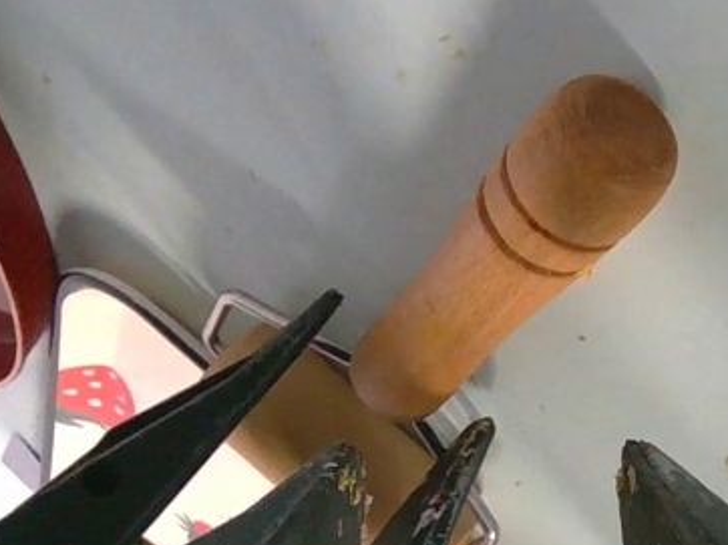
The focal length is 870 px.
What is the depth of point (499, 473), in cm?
27.5
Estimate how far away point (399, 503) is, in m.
0.249
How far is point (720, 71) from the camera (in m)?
0.154
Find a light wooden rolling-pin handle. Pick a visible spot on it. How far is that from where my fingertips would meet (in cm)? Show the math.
Where the fingertips would meet: at (490, 453), depth ≈ 14.9 cm
Light wooden rolling-pin handle: at (578, 179), depth ≈ 15.7 cm
Forward = object depth - fingertip depth = 15.7 - 14.9 = 0.8 cm
Right of the fingertips ≈ 1.6 cm
Down from the fingertips ≈ -4.9 cm
Total distance = sqrt(forward^2 + right^2 + down^2) = sqrt(0.8^2 + 1.6^2 + (-4.9)^2) = 5.2 cm
